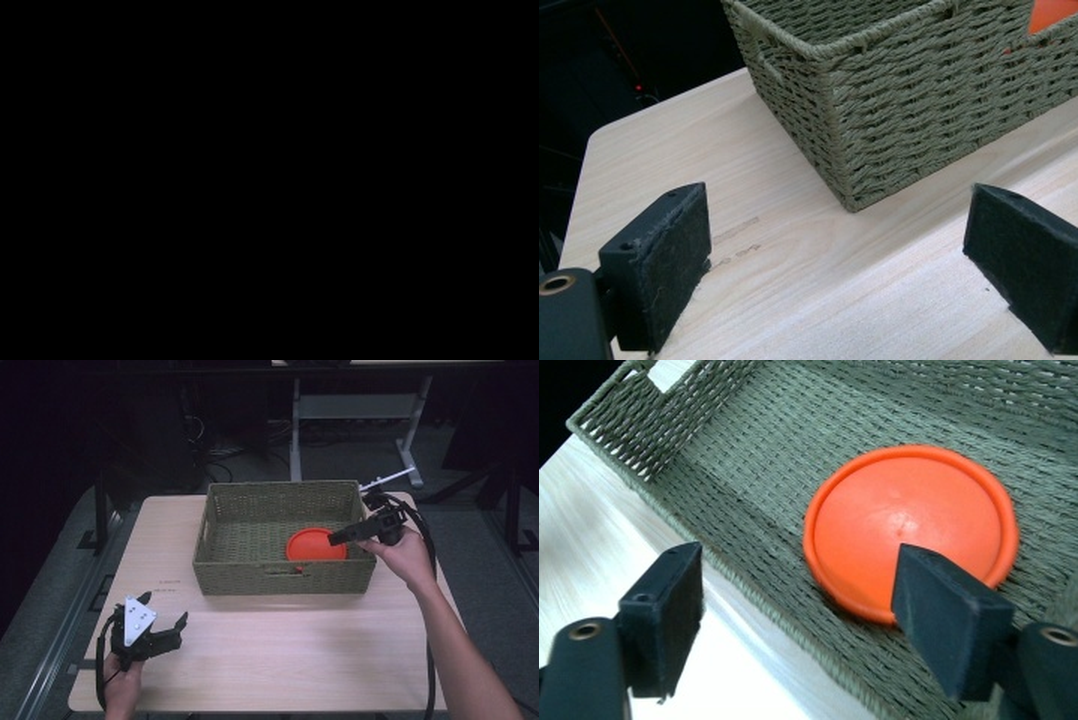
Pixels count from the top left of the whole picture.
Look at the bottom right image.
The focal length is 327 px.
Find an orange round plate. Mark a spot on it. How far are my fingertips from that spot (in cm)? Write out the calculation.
Where the fingertips would meet: pixel (791, 558), depth ≈ 11.2 cm
Orange round plate: pixel (908, 529), depth ≈ 24.0 cm
Forward = object depth − fingertip depth = 24.0 − 11.2 = 12.8 cm
Right of the fingertips ≈ 9.6 cm
Down from the fingertips ≈ -1.4 cm
Distance = √(forward² + right² + down²) = √(12.8² + 9.6² + (-1.4)²) = 16.1 cm
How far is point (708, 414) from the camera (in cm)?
39.0
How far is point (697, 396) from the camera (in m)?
0.366
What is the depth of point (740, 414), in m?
0.384
